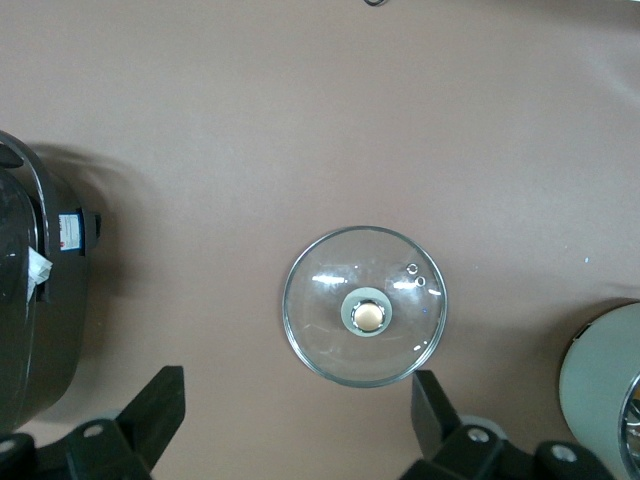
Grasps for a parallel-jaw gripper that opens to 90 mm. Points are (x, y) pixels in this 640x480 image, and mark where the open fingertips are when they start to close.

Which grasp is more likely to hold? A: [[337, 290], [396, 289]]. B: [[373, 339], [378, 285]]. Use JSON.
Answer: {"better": "B", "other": "slips"}

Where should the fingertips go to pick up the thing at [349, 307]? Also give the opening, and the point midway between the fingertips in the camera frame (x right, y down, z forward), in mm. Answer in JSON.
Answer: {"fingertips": [[335, 323], [395, 299]], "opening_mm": 90, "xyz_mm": [60, 93, 540]}

